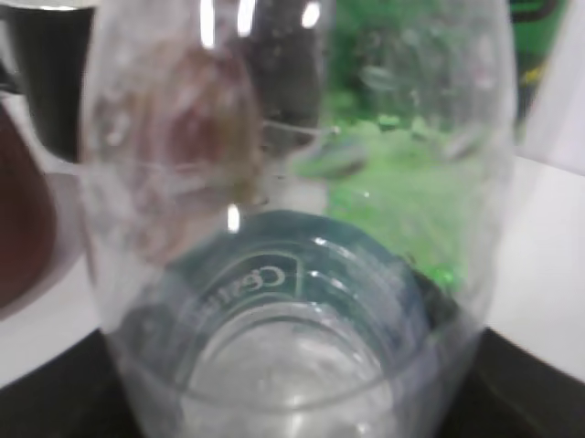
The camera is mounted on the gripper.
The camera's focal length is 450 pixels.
Pick the nearer of the point at (82, 368) and the point at (26, 68).
The point at (82, 368).
I need to know: is the point at (27, 15) nearer the camera than the point at (1, 311) is?
No.
Looking at this photo, what's the depth of the point at (569, 155)?
0.256 m.
how far away is the point at (569, 155) from the point at (526, 149)
0.022 m.
